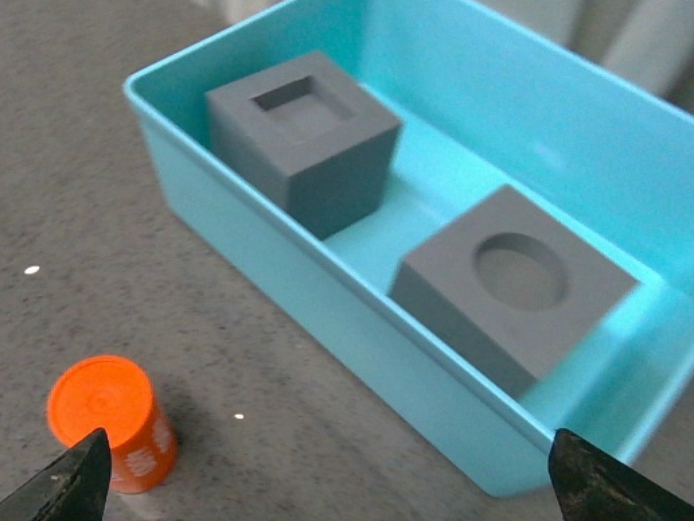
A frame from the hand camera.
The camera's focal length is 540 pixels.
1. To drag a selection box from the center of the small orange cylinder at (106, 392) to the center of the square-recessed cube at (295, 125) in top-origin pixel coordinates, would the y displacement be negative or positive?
Negative
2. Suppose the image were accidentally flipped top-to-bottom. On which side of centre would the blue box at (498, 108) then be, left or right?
Right
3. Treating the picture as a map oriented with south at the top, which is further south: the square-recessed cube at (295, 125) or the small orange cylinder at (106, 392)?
The square-recessed cube
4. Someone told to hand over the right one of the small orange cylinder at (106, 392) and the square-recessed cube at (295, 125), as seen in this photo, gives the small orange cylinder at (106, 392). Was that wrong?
Yes
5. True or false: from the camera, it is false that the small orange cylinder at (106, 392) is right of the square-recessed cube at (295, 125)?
True
